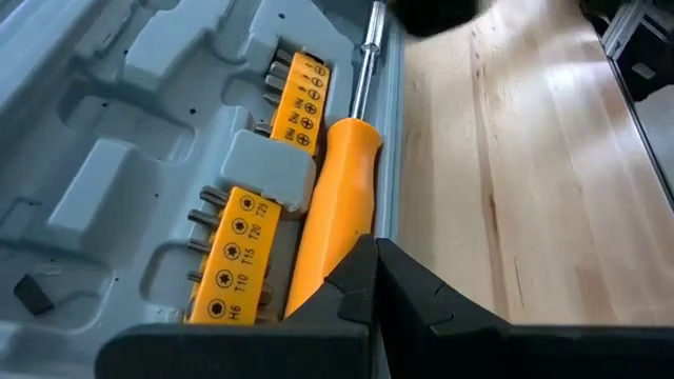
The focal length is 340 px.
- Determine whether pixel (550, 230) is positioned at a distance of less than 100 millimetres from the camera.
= no
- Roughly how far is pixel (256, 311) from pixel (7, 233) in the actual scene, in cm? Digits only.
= 7.0
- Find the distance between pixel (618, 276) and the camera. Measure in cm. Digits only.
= 20.1
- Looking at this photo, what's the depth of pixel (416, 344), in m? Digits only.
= 0.061
